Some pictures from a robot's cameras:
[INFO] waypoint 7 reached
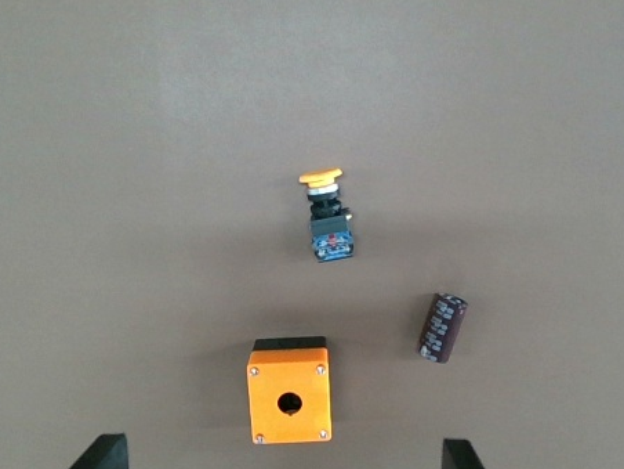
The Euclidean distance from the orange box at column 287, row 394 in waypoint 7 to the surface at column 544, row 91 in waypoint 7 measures 363 millimeters.
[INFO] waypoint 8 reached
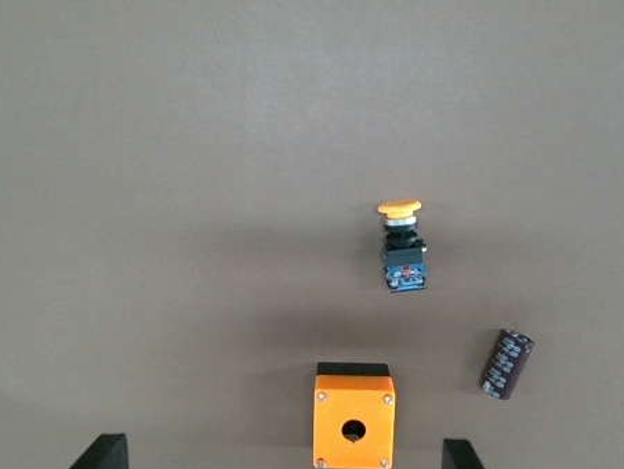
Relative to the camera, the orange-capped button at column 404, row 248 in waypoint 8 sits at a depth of 478 millimeters.
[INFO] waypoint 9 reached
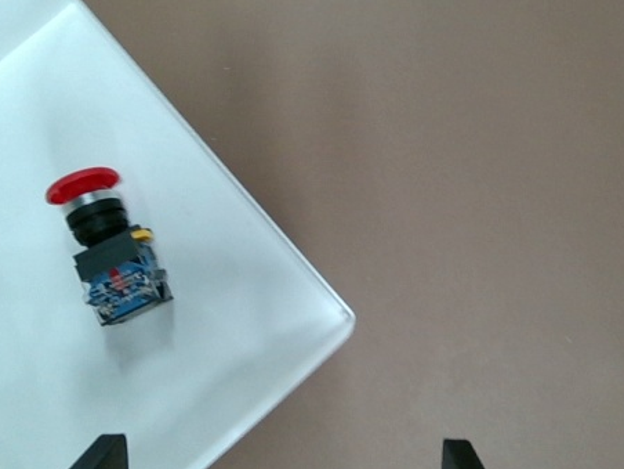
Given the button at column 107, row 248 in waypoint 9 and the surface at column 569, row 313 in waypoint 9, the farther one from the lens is the surface at column 569, row 313 in waypoint 9.
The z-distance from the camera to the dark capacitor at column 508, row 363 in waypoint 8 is 494 millimeters.
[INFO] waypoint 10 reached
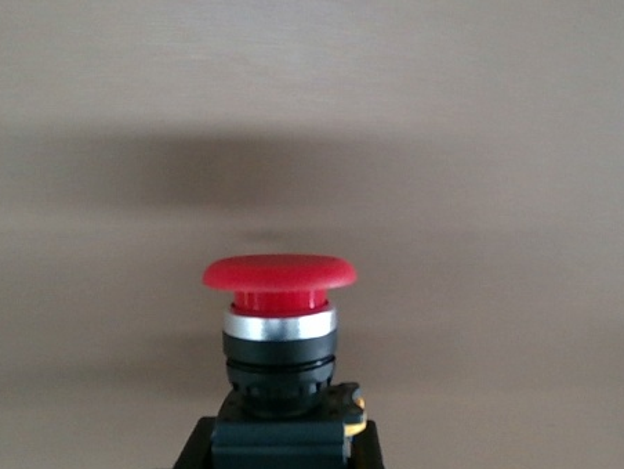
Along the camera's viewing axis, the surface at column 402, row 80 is 218 millimeters out.
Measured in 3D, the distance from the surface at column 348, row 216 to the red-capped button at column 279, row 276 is 102 millimeters.
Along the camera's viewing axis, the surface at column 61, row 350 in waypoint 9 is 291 millimeters out.
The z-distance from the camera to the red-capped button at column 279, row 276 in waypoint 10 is 131 millimeters.
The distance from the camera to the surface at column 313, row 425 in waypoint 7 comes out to 474 millimeters.
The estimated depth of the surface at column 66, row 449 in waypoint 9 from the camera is 284 millimeters.
